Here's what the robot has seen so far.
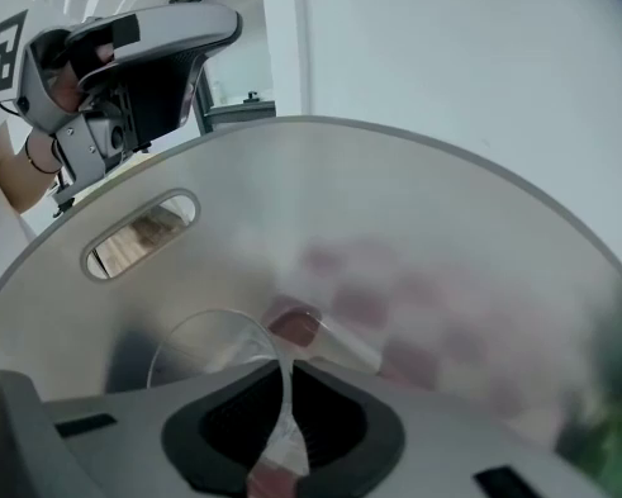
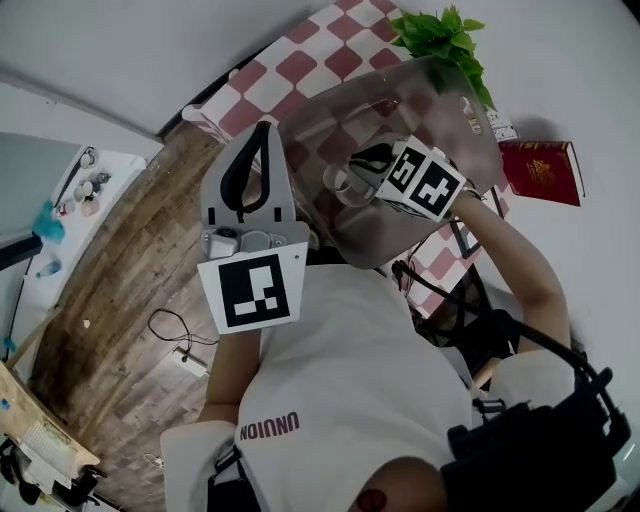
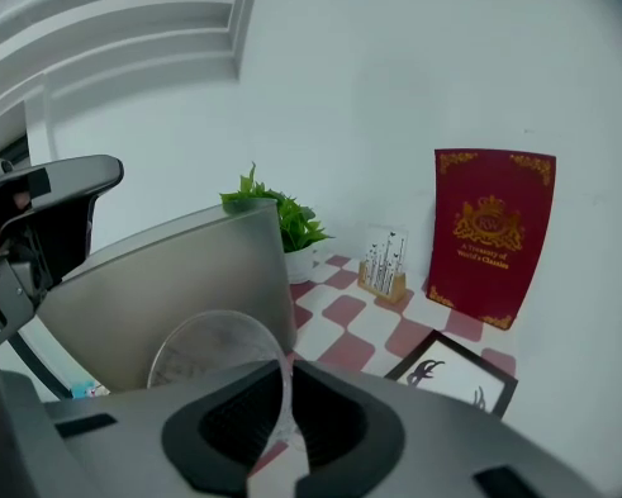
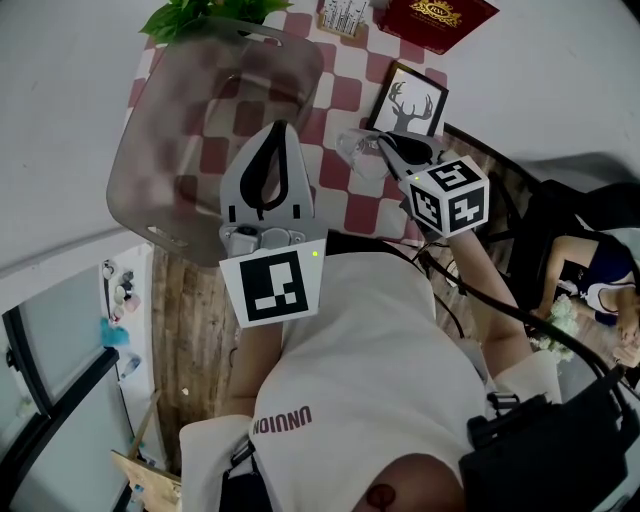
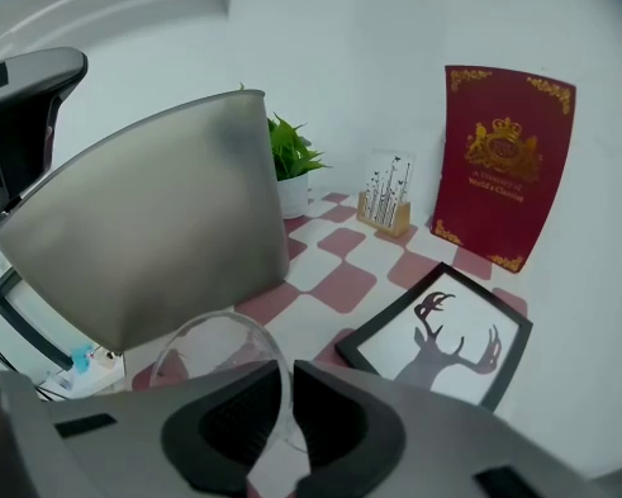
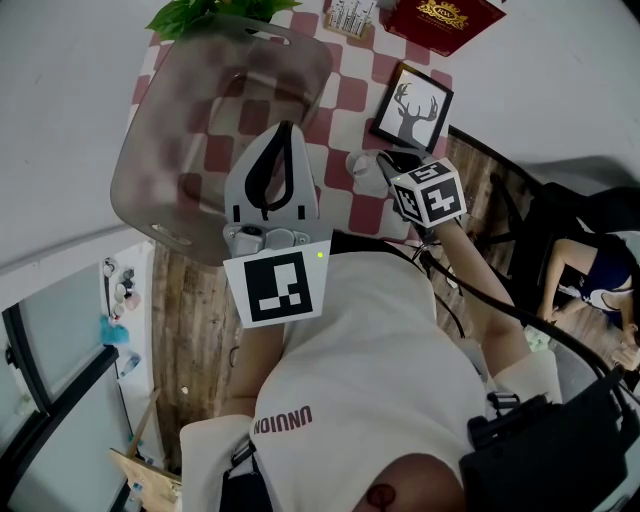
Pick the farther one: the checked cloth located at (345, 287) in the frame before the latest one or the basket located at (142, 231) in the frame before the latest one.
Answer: checked cloth
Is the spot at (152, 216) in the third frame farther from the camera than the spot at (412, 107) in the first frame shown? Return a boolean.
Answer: true
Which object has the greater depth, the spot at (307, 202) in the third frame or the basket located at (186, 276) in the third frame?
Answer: spot at (307, 202) in the third frame
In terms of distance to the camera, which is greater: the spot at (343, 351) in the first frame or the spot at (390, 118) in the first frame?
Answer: spot at (390, 118) in the first frame
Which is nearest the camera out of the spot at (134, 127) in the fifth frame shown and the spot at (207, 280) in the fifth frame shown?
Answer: spot at (134, 127) in the fifth frame shown
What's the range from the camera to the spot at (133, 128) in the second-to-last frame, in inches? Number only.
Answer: 3.8
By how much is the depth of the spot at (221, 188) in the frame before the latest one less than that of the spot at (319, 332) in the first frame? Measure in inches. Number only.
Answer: 3.4
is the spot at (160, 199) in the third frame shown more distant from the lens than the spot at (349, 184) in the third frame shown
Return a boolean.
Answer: true
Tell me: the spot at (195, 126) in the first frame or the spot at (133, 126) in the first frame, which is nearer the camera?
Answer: spot at (133, 126) in the first frame
